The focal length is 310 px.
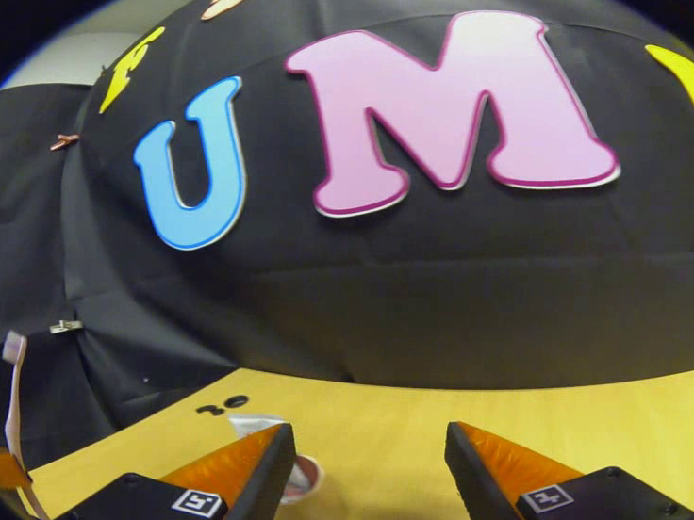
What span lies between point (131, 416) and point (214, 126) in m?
0.918

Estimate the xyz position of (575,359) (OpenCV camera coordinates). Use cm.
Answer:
(32.2, 14.8, 31.5)

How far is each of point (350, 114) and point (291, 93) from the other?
10.1 centimetres

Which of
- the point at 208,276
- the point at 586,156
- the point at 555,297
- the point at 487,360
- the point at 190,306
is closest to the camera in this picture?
the point at 586,156

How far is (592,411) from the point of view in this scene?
0.849 feet

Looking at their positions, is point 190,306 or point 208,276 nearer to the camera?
point 208,276

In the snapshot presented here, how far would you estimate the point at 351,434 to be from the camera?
351 millimetres

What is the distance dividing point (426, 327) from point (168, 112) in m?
0.645

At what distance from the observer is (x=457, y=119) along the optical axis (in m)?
0.289

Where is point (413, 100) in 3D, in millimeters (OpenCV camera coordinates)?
(72, -212, 300)

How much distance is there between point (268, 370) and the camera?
58.3cm

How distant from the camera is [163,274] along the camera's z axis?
1.922 feet

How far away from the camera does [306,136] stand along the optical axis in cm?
36.6

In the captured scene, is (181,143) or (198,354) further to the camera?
(198,354)

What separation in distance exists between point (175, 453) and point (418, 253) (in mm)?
485

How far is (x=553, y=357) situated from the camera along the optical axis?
332 millimetres

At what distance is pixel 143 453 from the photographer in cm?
29.9

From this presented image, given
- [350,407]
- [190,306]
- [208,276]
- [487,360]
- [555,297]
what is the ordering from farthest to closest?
[190,306], [208,276], [350,407], [487,360], [555,297]

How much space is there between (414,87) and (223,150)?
0.297m

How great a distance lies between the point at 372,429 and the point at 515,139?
0.453 metres

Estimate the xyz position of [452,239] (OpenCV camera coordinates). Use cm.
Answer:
(12.2, -2.9, 34.0)

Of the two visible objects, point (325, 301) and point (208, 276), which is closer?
point (325, 301)

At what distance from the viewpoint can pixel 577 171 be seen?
0.251 m
